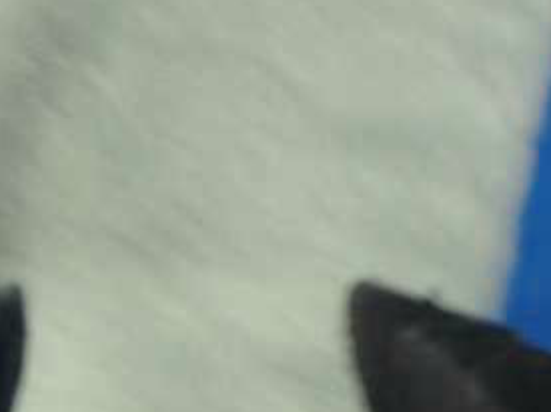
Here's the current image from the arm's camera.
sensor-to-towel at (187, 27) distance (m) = 0.323
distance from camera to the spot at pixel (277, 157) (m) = 0.317
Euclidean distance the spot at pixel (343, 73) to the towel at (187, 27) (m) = 0.040
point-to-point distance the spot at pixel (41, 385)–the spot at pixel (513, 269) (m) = 0.121
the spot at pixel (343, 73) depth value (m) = 0.322
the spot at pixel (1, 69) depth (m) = 0.319
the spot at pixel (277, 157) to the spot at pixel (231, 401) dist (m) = 0.060
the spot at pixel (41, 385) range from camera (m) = 0.307
